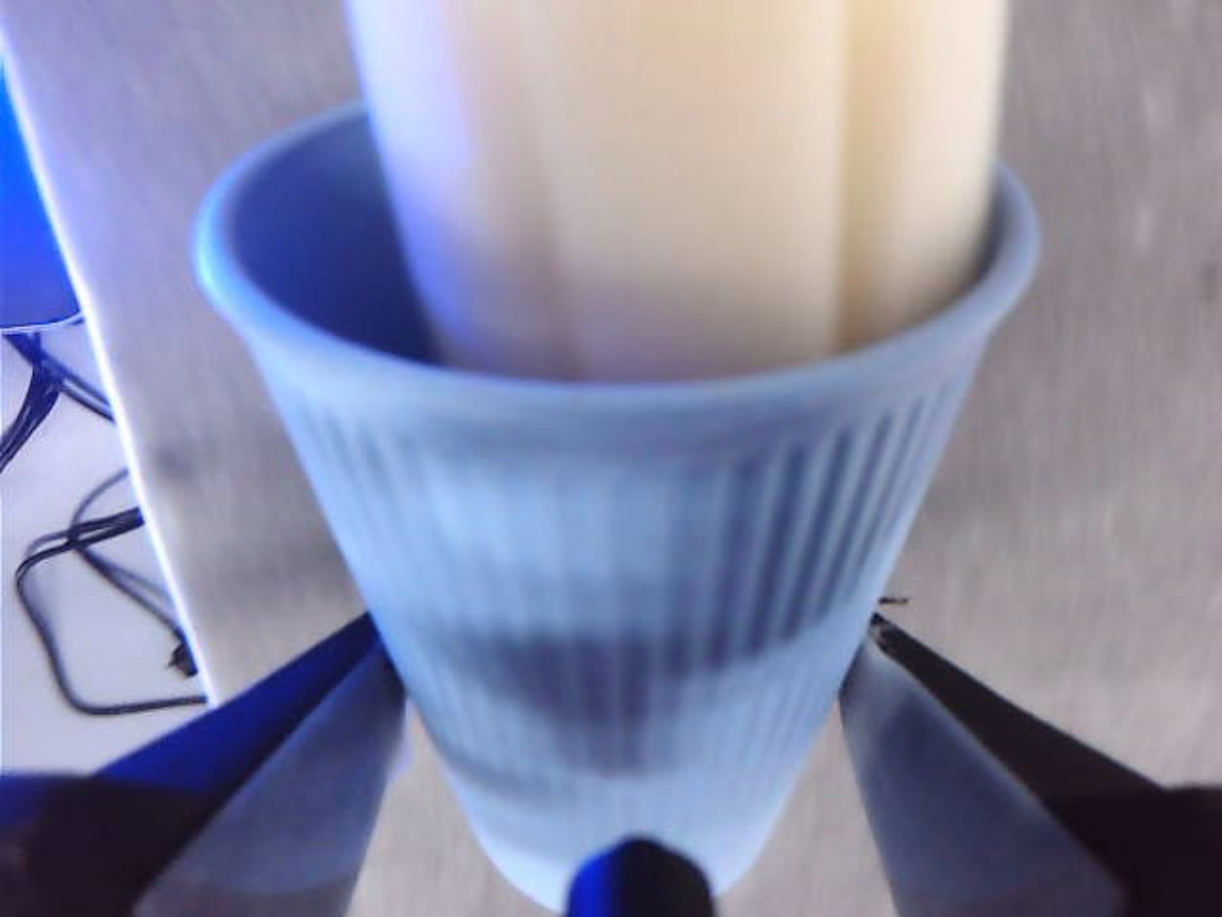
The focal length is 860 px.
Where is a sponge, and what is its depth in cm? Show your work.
Location: (669, 172)
Edges: (392, 190), (990, 190)
Apparent size = 990 - 392 = 598 px
Physical size ≈ 8.2 cm
Distance from the camera = focal length · physical size / apparent size = 860 · 8.2 / 598 = 11.8 cm
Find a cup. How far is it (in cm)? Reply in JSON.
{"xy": [631, 554], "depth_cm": 7.0}
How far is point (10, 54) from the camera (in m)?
0.119
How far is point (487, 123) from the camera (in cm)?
11.3
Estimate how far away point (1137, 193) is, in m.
0.204
